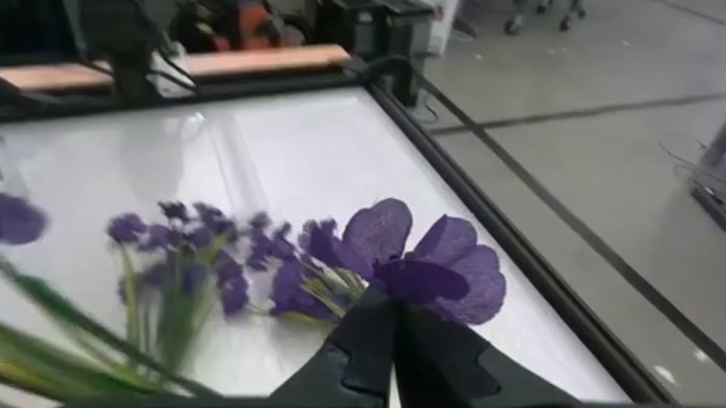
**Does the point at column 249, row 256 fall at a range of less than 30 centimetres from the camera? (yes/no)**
no

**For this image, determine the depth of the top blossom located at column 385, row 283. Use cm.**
10.0 centimetres

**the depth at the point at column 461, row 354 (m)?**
0.069 metres

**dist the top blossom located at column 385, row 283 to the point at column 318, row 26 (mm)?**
2597 millimetres

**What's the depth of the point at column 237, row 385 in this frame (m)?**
0.359 metres

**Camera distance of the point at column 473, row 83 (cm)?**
294.6 centimetres

